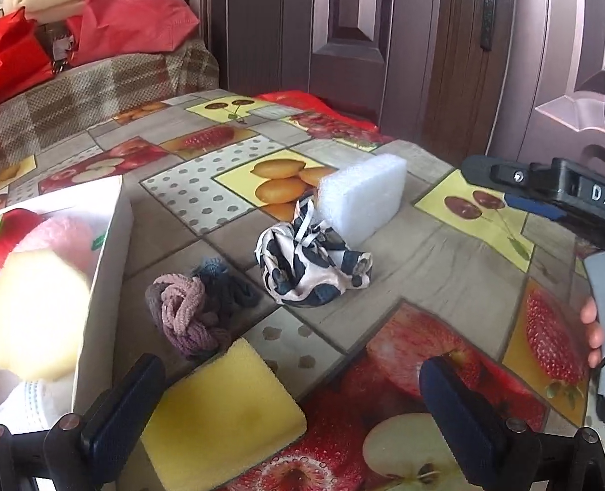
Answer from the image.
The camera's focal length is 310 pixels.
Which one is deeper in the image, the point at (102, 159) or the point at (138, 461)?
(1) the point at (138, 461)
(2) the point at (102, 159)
2
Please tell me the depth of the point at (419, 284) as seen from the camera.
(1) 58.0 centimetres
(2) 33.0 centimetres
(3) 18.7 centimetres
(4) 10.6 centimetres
3
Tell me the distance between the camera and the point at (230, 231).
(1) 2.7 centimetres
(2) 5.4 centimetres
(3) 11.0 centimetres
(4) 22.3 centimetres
4
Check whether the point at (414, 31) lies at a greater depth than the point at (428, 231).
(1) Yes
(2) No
1
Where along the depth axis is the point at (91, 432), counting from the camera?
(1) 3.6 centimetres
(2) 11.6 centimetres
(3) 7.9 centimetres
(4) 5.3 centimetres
4
